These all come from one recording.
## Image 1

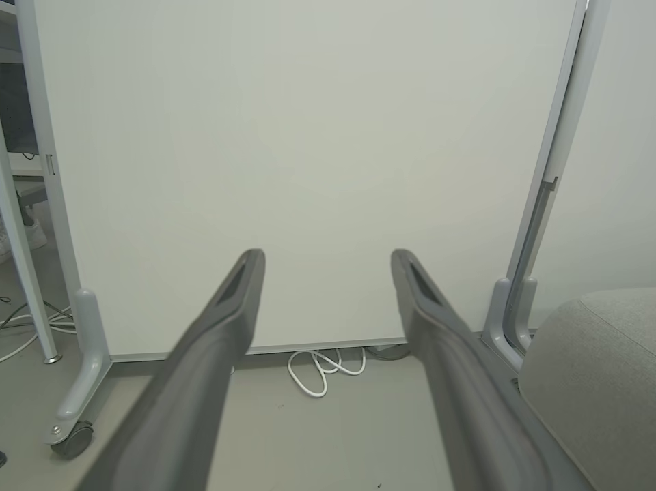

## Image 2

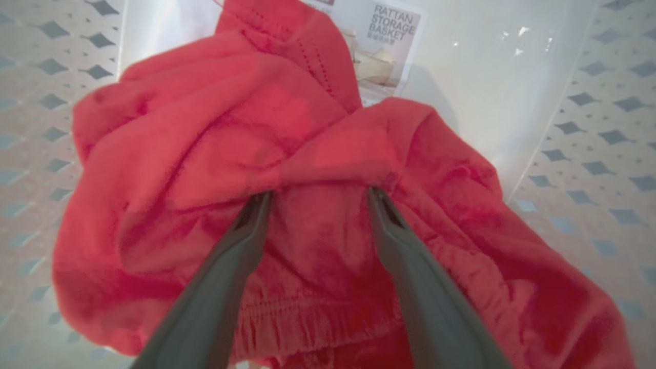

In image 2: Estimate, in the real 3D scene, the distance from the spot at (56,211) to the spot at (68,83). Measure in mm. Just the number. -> 57
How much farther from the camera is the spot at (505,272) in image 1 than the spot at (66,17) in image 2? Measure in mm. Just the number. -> 740
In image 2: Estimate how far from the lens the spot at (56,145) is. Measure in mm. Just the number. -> 103
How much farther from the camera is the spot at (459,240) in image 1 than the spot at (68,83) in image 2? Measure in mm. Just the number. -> 670
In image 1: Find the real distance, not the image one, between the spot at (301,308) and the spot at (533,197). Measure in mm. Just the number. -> 602
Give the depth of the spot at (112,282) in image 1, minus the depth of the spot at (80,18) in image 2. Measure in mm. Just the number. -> 591
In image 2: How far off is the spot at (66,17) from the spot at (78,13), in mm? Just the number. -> 5
